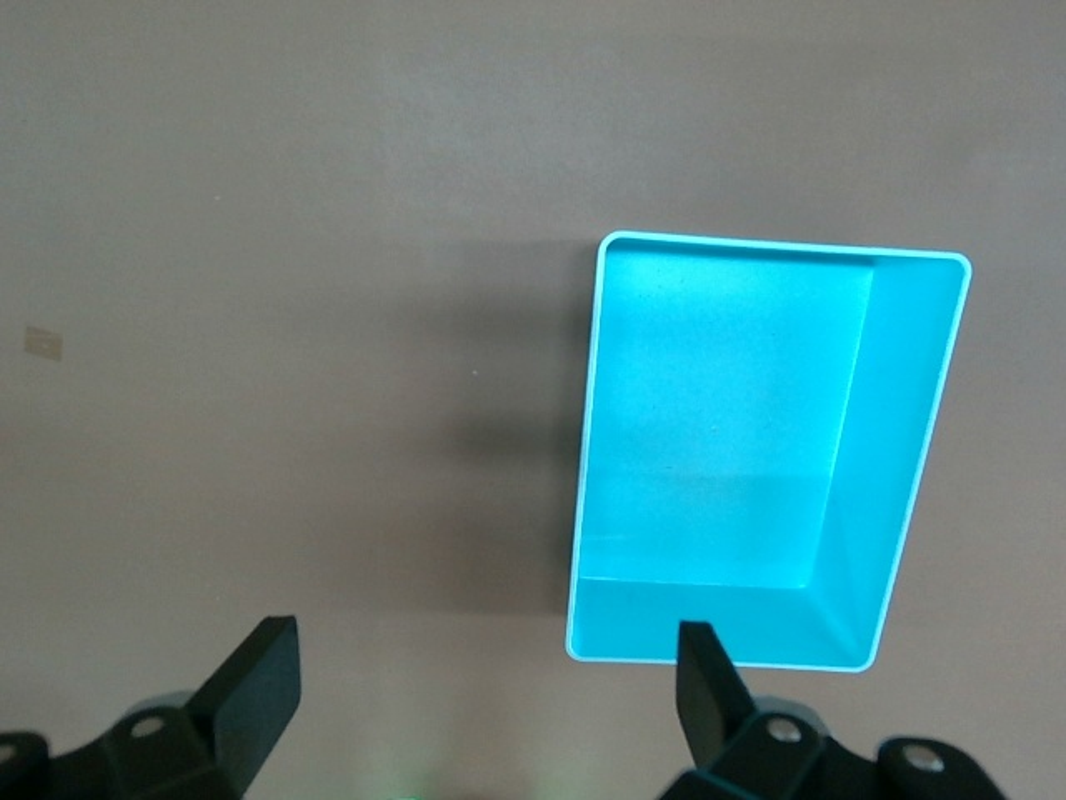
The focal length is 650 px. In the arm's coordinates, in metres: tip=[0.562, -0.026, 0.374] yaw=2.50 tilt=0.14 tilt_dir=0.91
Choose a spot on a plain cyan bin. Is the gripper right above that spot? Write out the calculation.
Plain cyan bin: pixel (768, 374)
Where the gripper would land: (519, 358)
Offset right in the picture ≈ 0.205 m
Offset up in the picture ≈ -0.017 m
Picture right, in the arm's axes = (cos(yaw), sin(yaw)) = (cos(2.50), sin(2.50)) = (-0.801, 0.598)
Picture up, in the arm's axes = (-sin(yaw), cos(yaw)) = (-0.598, -0.801)
Move = offset right × picture right + offset up × picture up = 0.205 × (-0.801, 0.598) + (-0.017) × (-0.598, -0.801) = (-0.154, 0.136) m
Target = tip + move = (0.562, -0.026) + (-0.154, 0.136) = (0.408, 0.110) m
Distance to move = √((-0.154)² + 0.136²) = 0.205 m
Lined up (within 0.02 m)? 0.205 ≥ 0.02, so no
